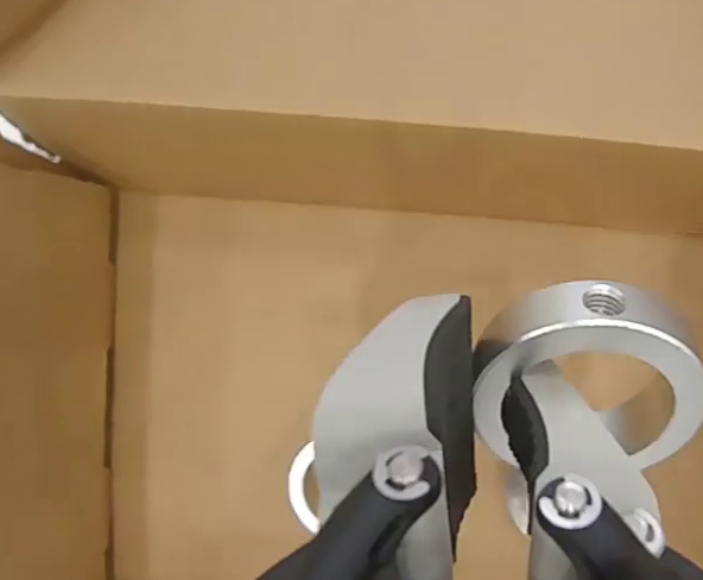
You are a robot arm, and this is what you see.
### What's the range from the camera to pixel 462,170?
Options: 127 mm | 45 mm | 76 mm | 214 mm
214 mm

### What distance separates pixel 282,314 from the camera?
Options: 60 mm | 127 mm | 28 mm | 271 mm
271 mm

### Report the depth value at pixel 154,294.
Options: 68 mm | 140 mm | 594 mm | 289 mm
289 mm

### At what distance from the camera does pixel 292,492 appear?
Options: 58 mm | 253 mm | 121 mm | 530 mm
253 mm

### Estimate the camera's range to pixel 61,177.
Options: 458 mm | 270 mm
270 mm

